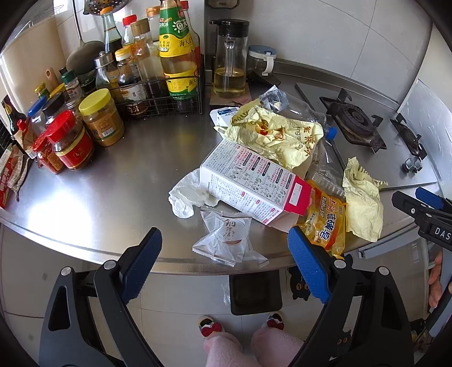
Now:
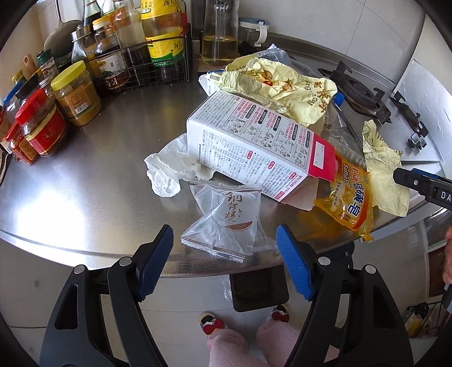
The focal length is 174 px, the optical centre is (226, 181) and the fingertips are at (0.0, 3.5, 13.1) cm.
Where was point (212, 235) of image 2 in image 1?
[214, 247]
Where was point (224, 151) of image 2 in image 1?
[225, 189]
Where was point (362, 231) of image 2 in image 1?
[334, 252]
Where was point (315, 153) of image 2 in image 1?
[293, 193]
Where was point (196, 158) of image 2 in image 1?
[205, 190]
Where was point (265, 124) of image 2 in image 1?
[257, 170]
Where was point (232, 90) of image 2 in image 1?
[234, 141]
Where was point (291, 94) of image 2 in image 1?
[281, 142]
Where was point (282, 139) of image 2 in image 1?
[267, 183]
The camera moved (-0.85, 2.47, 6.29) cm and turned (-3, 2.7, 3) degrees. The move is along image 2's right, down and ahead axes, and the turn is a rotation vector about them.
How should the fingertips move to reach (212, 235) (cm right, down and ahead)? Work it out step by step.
Same point in image 1: (214, 247)
Lens distortion: small
Corrected for the turn = (214, 247) rotated by (3, -2.7, -3) degrees = (209, 238)
Disparity in x = 209 − 212 = -3 px, too small to triangulate
Depth by eye ≈ 13.2 cm
Right of the camera ≈ -1.1 cm
Down from the camera ≈ 4.3 cm
From the fingertips = (right, down, depth) − fingertips = (-1.1, 4.3, 13.2) − (0.0, 3.5, 13.1) = (-1.1, 0.8, 0.1) cm
Would closing now pinch that exact spot? yes
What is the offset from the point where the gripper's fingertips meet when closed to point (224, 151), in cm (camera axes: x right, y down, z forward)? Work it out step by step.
Same point in image 1: (225, 189)
Lens distortion: small
Corrected for the turn = (225, 189) rotated by (3, -2.7, -3) degrees = (217, 180)
Disparity in y = 180 − 151 = 29 px
Pixels from centre = 180 − 181 = -1 px
Depth = (focal length × move down − pixels from centre × move ahead) / disparity = (174 × 2.47 − (-1) × 6.29) / 29 = (429.78 − (-6.29)) / 29 = 436.07 / 29 = 15.0 cm
Right of the camera = (x − centre x) × depth / focal length = (224 − 226) × 15.0 / 174 = -0.2 cm
Down from the camera = (y − centre y) × depth / focal length = (151 − 181) × 15.0 / 174 = -2.6 cm
From the fingertips = (right, down, depth) − fingertips = (-0.2, -2.6, 15.0) − (0.0, 3.5, 13.1) = (-0.2, -6.1, 1.9) cm
Would closing now pinch that exact spot? no
